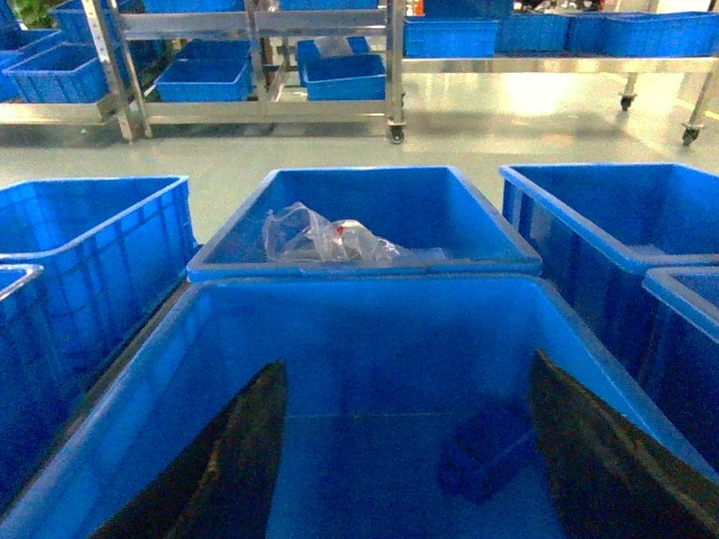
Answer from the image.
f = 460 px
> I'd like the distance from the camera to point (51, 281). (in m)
approximately 0.495 m
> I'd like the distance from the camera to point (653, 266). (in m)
approximately 0.429 m
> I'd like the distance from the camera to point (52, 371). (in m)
approximately 0.479 m
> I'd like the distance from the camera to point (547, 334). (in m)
approximately 0.373 m
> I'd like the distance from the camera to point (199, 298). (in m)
approximately 0.404 m
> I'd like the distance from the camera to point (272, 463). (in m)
approximately 0.091 m
